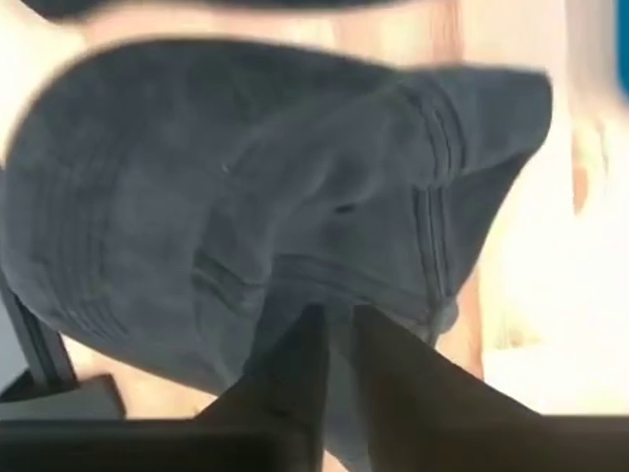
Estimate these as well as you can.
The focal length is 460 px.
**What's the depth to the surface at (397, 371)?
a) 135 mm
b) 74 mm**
b) 74 mm

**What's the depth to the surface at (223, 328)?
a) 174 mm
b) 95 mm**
a) 174 mm

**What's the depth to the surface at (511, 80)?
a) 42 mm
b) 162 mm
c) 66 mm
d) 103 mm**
b) 162 mm

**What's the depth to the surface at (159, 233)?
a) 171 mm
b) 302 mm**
a) 171 mm

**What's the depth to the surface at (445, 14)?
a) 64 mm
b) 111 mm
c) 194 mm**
c) 194 mm

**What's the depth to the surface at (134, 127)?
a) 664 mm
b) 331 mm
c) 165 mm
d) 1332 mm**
c) 165 mm

